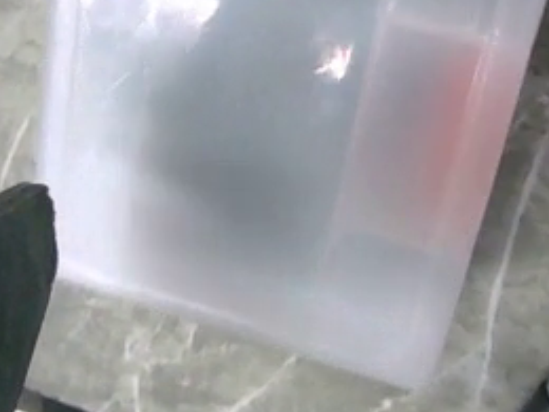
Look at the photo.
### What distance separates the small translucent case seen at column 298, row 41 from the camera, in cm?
16

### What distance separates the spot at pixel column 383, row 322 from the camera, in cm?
17

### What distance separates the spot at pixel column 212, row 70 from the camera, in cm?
16

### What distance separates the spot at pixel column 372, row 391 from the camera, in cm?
23

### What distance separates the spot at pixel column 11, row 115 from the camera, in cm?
23

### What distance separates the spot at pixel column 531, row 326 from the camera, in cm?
21

